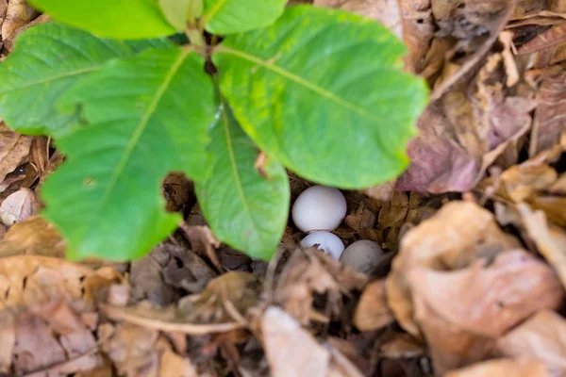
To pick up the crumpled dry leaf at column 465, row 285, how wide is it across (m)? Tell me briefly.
That'd be about 0.066 metres.
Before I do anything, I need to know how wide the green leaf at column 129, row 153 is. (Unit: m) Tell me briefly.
0.065 metres wide.
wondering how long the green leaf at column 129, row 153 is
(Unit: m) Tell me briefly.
Somewhere around 0.095 metres.
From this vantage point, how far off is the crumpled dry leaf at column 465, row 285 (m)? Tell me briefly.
Approximately 0.297 metres.
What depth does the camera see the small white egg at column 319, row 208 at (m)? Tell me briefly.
It's about 0.406 metres away.
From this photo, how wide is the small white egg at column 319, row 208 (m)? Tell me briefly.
The small white egg at column 319, row 208: about 0.024 metres.
